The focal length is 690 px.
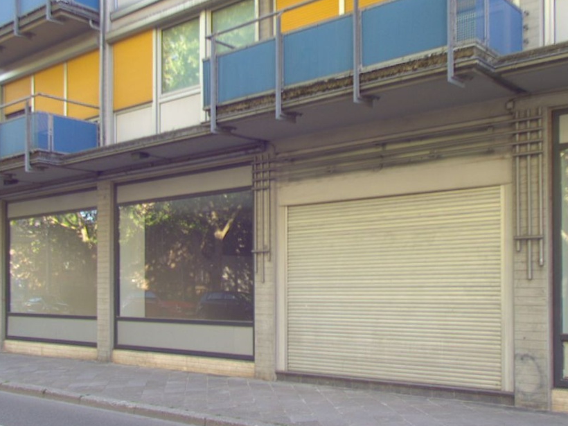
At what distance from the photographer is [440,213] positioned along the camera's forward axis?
353 inches

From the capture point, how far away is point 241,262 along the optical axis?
21810 mm

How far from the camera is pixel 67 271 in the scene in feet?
54.7

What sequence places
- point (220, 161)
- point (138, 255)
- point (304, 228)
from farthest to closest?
point (138, 255)
point (220, 161)
point (304, 228)

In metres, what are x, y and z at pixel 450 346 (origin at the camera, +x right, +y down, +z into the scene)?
(2.07, 1.63, 8.67)

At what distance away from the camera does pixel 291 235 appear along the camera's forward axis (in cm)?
1036

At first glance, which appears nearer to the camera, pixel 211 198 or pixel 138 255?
pixel 211 198

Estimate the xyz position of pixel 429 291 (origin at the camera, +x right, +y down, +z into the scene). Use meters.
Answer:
(1.86, 0.98, 8.98)

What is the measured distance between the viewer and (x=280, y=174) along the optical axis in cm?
1053

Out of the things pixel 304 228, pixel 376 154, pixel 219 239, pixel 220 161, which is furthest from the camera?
pixel 219 239

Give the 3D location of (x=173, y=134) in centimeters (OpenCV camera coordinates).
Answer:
(-169, -116, 1062)

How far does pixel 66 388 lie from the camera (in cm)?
1017

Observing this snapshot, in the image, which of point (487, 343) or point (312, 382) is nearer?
point (487, 343)

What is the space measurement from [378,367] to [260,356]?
197 cm

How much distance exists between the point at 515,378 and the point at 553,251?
1.49 meters

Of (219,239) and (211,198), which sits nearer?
(211,198)

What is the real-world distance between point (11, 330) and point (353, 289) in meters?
9.08

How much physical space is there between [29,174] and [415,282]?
25.4 ft

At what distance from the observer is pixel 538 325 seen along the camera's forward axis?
26.1 ft

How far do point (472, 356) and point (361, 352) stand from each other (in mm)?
1591

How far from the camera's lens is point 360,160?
971cm

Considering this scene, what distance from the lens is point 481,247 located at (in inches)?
338

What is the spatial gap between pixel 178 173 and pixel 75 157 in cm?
195
